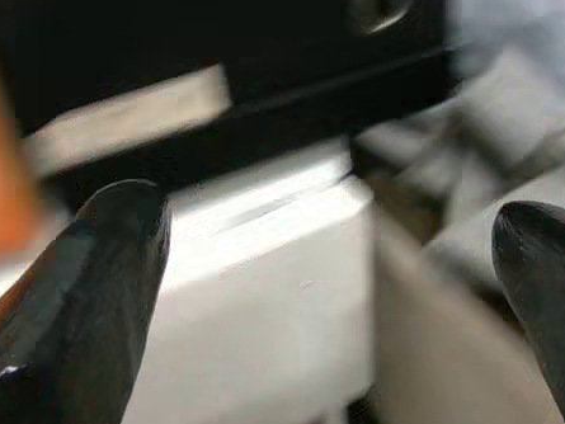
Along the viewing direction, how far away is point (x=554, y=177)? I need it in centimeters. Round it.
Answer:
Roughly 19 cm
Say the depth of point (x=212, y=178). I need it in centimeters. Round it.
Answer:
Roughly 23 cm
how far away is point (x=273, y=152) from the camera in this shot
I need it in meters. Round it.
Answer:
Roughly 0.24 m
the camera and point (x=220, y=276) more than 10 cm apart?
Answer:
Yes
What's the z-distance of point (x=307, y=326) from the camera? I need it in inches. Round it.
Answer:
Roughly 12 in
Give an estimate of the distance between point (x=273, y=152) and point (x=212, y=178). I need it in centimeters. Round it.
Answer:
Roughly 3 cm
